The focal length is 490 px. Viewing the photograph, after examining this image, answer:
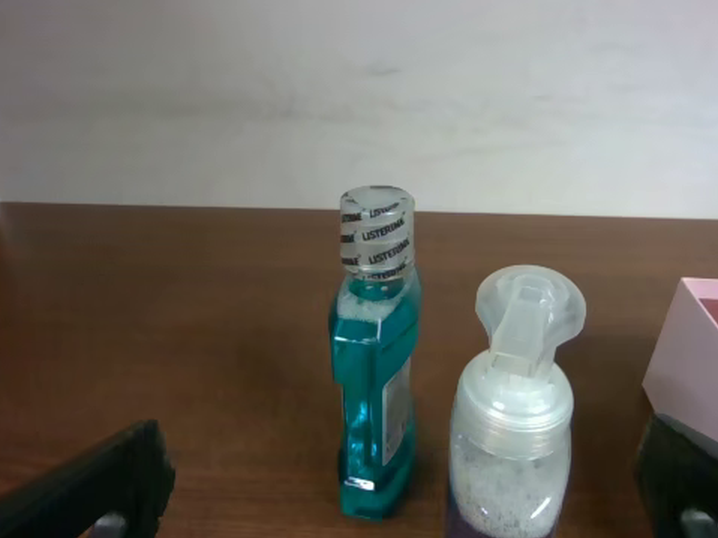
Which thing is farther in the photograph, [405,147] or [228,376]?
[405,147]

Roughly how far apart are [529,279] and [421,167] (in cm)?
45.4

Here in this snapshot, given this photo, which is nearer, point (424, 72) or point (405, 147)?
point (424, 72)

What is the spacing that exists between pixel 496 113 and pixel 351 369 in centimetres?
43.9

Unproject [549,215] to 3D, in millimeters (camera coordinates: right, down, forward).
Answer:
(245, -69, 604)

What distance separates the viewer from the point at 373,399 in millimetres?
214

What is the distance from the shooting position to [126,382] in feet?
1.204

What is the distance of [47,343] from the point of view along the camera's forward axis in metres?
0.413

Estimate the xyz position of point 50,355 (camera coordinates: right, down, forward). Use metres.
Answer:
(-0.237, 0.067, 0.399)

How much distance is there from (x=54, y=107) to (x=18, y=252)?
0.180 meters

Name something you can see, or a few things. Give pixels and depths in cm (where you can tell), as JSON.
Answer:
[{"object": "clear pump bottle", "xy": [516, 412]}, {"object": "teal mouthwash bottle", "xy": [373, 373], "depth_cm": 20.6}]

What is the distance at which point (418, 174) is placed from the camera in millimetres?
597

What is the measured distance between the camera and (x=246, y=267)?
0.510 m

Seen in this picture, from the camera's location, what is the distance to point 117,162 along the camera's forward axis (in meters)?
0.635

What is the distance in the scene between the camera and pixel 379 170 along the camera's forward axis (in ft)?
1.969

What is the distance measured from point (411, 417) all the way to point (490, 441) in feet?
0.369

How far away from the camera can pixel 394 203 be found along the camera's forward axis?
194 mm

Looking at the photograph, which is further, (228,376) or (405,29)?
(405,29)
